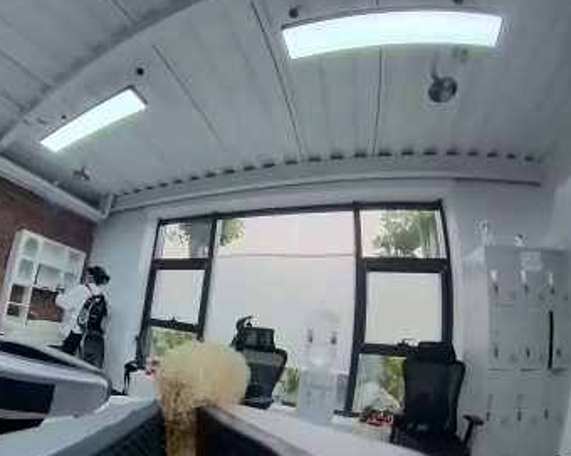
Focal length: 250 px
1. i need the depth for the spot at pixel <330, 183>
Roughly 279 cm
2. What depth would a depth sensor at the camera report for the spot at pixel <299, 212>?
Roughly 303 cm
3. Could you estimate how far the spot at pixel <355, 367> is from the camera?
Roughly 230 cm
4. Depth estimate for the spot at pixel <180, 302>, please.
Roughly 284 cm
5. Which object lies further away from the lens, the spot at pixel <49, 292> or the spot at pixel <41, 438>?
The spot at pixel <49, 292>
